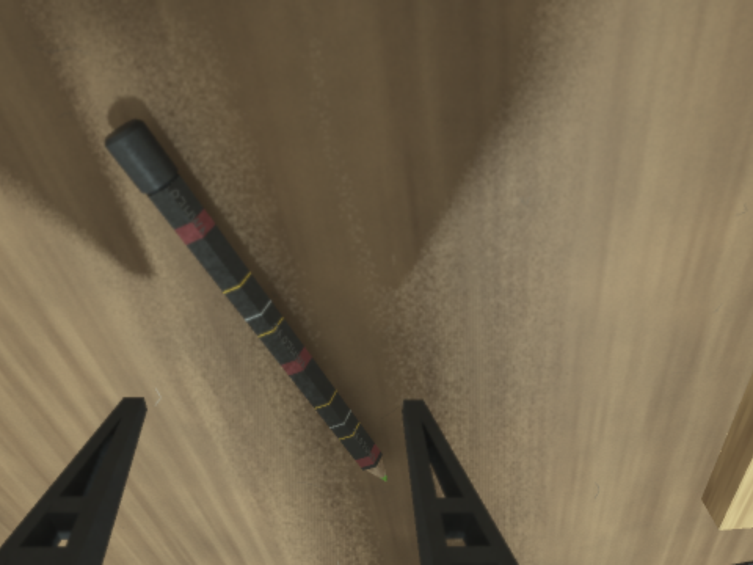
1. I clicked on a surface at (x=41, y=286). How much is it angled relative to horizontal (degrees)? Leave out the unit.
0
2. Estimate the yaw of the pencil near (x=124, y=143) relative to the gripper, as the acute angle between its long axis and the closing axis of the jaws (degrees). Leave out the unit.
62
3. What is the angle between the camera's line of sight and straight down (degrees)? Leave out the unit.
37
